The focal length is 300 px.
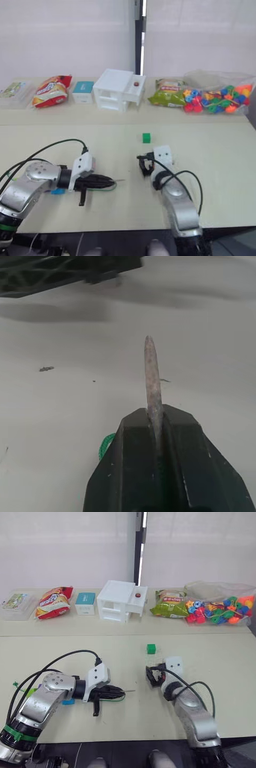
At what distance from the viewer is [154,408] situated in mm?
86

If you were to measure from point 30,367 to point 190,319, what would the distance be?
9.8 centimetres

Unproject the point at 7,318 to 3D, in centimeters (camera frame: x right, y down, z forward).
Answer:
(-6.8, -3.7, 16.7)

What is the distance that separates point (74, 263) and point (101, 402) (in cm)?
7.8

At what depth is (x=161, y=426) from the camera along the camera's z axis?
82 millimetres

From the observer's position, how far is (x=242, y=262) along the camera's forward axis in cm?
22.9

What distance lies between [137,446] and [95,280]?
0.130 metres

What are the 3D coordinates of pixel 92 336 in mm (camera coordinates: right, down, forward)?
(-20, -27, 165)

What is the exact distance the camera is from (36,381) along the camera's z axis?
0.476ft

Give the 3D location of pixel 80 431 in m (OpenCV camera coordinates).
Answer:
(-0.021, 0.021, 0.130)

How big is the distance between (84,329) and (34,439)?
0.070 meters

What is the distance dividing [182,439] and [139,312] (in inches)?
4.86

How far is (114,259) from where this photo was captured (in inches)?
6.31

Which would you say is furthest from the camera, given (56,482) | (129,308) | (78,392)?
(129,308)

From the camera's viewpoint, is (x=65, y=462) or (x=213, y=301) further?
(x=213, y=301)

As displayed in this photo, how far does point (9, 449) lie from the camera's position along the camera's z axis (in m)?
0.122

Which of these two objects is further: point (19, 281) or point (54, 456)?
point (19, 281)

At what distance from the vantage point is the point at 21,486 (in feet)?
0.372

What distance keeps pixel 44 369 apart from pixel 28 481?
0.057 m

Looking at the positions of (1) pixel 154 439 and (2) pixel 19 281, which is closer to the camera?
(1) pixel 154 439

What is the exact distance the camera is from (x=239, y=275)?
21.7 cm

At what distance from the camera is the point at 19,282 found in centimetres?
16.2

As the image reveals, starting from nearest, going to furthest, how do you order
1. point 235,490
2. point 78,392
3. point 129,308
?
point 235,490
point 78,392
point 129,308
